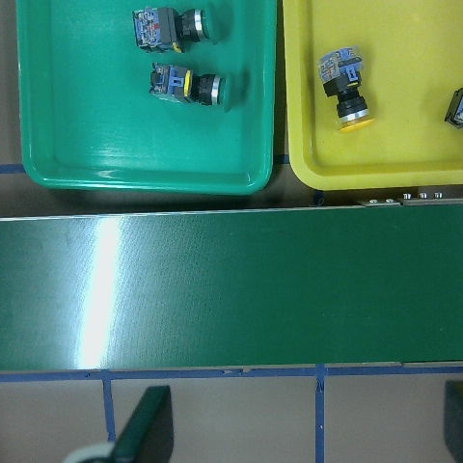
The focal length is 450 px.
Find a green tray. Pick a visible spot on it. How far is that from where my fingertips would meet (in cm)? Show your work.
Where the fingertips would meet: pixel (306, 396), depth ≈ 16.0 cm
Green tray: pixel (95, 132), depth ≈ 46.7 cm
Ahead = object depth − fingertip depth = 46.7 − 16.0 = 30.7 cm
Right of the fingertips ≈ -20.0 cm
Down from the fingertips ≈ -16.1 cm
Distance = √(ahead² + right² + down²) = √(30.7² + (-20.0)² + (-16.1)²) = 40.0 cm
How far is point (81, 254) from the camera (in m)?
0.420
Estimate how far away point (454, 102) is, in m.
0.444
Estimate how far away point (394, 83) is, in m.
0.456
